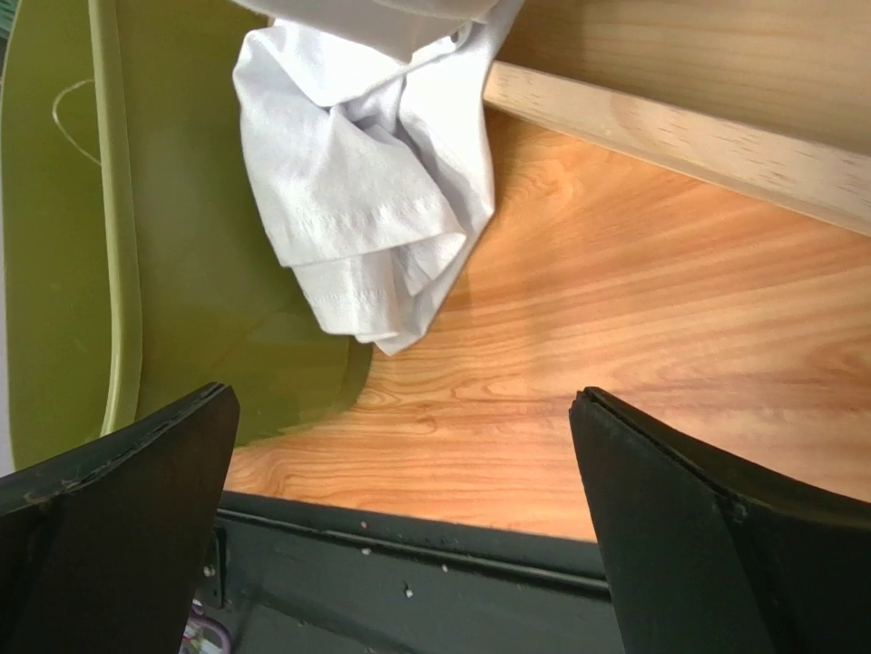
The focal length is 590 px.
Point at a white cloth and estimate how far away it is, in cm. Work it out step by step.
Location: (366, 143)
Endpoints: (255, 195), (491, 172)
Size in the image = sqrt((491 - 255)^2 + (195 - 172)^2) = 237 px
Actual size: about 12.6 cm
Depth = focal length * actual size / size in the image = 590 * 12.6 / 237 = 31.4 cm
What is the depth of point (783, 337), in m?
0.218
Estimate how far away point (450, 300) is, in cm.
34.2
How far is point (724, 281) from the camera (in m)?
0.234
